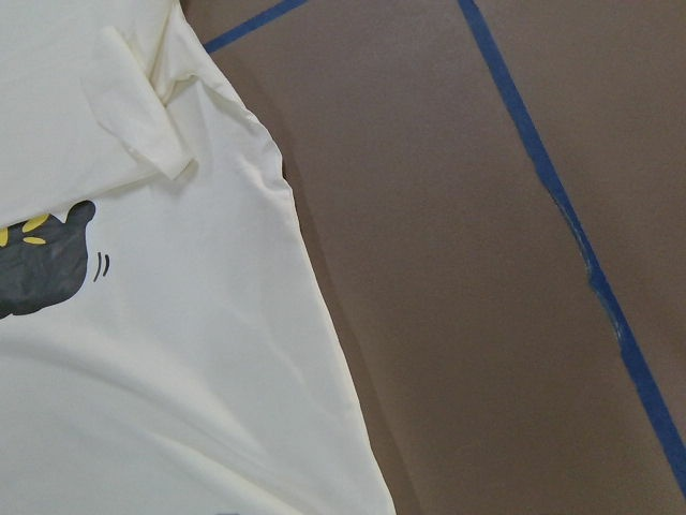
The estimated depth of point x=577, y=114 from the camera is 28.8 cm.
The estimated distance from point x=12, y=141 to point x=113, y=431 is 25.6 cm.
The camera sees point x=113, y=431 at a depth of 33.6 cm.
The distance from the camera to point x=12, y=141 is 41.0 cm.
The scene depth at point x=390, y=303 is 30.2 cm.
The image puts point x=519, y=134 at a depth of 29.6 cm.
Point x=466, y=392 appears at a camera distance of 28.1 cm.
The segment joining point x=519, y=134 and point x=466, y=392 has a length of 15.4 cm.
